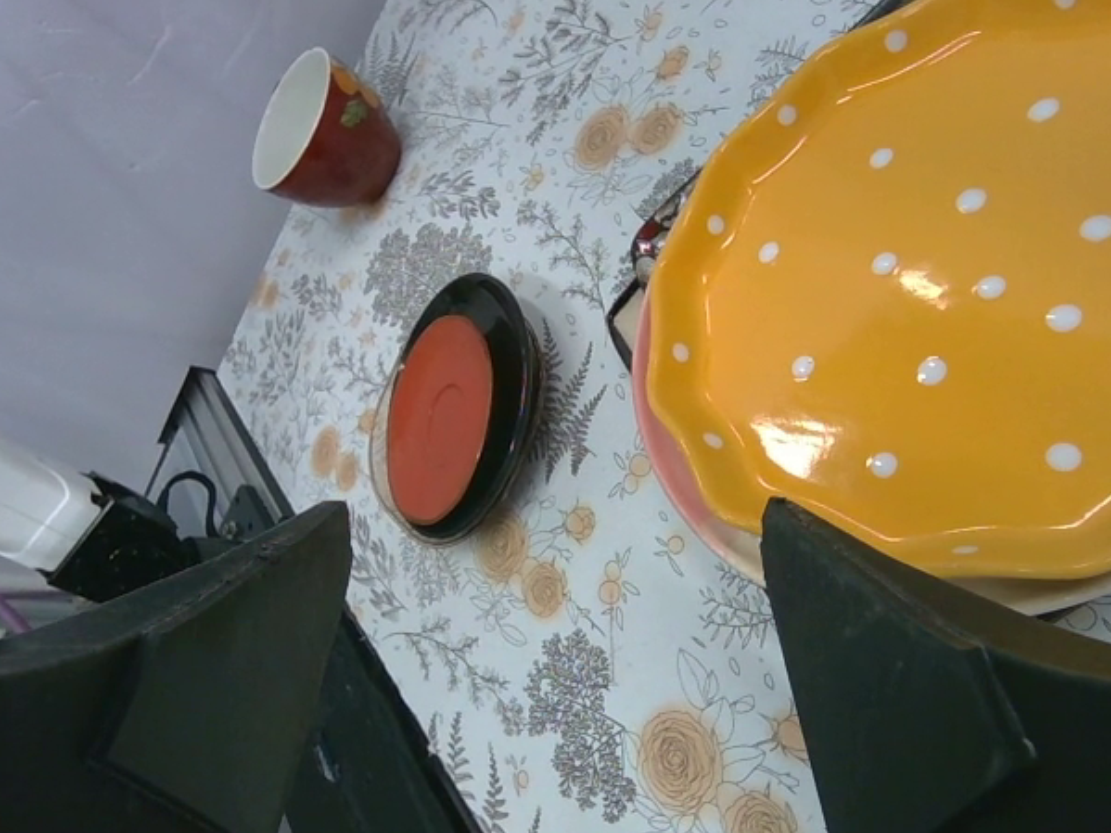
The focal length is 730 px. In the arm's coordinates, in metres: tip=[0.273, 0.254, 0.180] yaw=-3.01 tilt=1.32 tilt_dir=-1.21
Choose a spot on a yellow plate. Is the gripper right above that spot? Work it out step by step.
Yellow plate: at (906, 277)
Where the gripper would land: (863, 594)
Gap right in the image ~ 0.048 m
Gap up in the image ~ 0.087 m
Image right, in the arm's axes = (cos(yaw), sin(yaw)) = (cos(-3.01), sin(-3.01)) = (-0.991, -0.131)
Image up, in the arm's axes = (-sin(yaw), cos(yaw)) = (0.131, -0.991)
Move = gap right * image right + gap up * image up = 0.048 * (-0.991, -0.131) + 0.087 * (0.131, -0.991) = (-0.036, -0.093) m
New position = tip + move = (0.273, 0.254) + (-0.036, -0.093) = (0.237, 0.161) m
Distance to move = sqrt((-0.036)**2 + (-0.093)**2) = 0.100 m
Lined up (within 0.02 m)? 0.100 >= 0.02, so no
